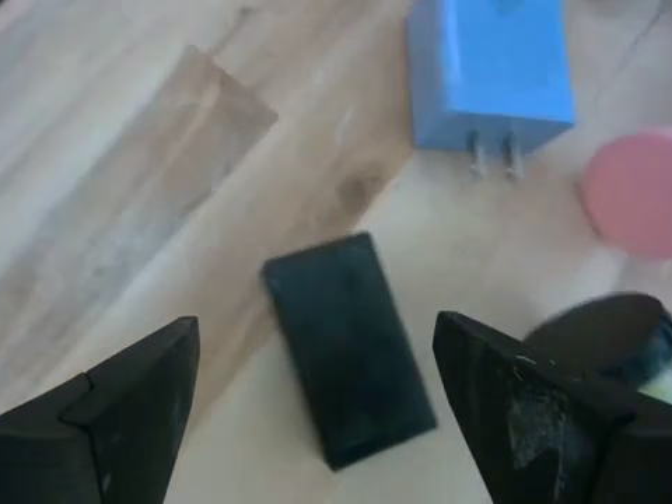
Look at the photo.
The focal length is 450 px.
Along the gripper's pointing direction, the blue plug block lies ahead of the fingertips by 5.9 centimeters.
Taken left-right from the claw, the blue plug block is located 5.5 centimeters to the right.
